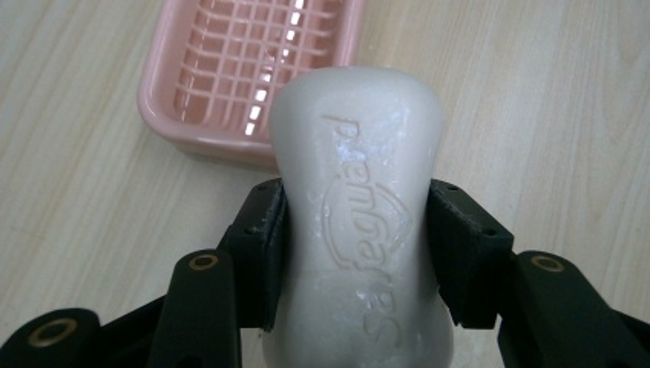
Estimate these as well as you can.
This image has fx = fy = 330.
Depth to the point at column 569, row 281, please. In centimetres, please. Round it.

6

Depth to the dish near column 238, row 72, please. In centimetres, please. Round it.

15

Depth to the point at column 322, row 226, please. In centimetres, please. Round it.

7

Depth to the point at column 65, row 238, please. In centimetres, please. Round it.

16

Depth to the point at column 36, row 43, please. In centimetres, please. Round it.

18

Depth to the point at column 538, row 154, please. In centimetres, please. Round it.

16

